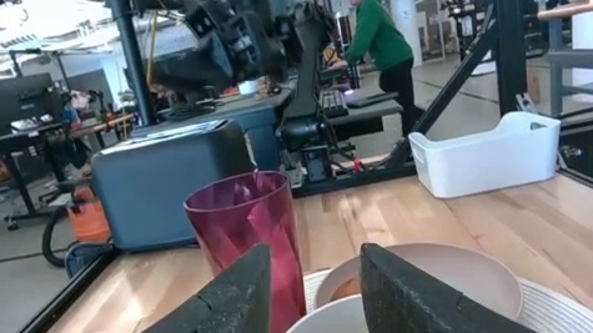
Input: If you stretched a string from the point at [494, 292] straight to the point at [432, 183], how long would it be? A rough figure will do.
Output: around 27 cm
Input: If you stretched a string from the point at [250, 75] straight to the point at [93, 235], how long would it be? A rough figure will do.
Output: around 318 cm
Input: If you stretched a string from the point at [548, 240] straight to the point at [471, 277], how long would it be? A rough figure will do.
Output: around 12 cm
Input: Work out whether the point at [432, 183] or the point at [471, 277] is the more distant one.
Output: the point at [432, 183]
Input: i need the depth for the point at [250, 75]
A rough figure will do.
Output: around 52 cm
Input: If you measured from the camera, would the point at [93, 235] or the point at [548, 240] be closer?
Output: the point at [548, 240]
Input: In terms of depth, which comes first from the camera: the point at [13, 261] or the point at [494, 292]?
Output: the point at [494, 292]
